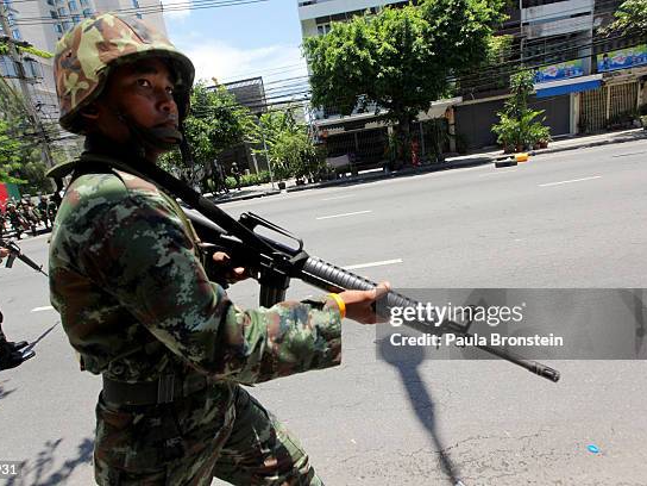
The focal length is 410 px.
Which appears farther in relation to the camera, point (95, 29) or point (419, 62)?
point (419, 62)

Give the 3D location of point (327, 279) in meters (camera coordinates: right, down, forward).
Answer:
(0.01, 0.12, 1.36)

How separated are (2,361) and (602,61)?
24971 mm

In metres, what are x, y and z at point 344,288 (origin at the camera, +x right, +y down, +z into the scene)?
(0.07, 0.15, 1.35)

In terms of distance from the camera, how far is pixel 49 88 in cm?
4472

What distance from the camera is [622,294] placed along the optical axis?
129 inches

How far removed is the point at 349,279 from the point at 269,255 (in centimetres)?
28

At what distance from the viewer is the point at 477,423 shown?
2151mm

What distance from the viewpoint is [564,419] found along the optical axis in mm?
2114

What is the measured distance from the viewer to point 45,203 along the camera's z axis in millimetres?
14601

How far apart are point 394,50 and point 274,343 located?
1530 centimetres

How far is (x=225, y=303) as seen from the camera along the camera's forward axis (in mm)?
969

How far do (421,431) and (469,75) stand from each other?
728 inches

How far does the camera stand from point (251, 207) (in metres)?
12.3

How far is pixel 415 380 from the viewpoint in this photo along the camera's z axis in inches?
101

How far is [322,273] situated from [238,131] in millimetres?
17639

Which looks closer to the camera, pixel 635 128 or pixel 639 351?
pixel 639 351

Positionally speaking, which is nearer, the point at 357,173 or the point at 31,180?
the point at 357,173

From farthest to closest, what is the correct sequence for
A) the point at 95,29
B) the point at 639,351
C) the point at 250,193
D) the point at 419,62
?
the point at 250,193 > the point at 419,62 > the point at 639,351 > the point at 95,29

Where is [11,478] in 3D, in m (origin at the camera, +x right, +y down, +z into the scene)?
(-1.77, 1.33, 2.25)

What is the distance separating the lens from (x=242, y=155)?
87.8ft

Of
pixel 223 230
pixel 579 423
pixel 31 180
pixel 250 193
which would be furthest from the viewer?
pixel 31 180

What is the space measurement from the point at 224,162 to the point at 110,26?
26.9m
